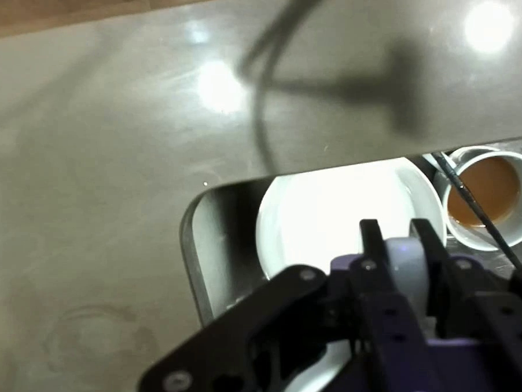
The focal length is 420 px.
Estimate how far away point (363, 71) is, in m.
0.218
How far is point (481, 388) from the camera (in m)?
0.083
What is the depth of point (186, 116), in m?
0.226
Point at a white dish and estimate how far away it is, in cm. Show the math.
Position in the image: (339, 214)
Edge pixels: (256, 232), (440, 202)
Apparent size = sqrt((440 - 256)^2 + (232 - 202)^2) = 186 px
Physical size: about 15.7 cm
Depth = focal length * physical size / apparent size = 420 * 15.7 / 186 = 35.5 cm
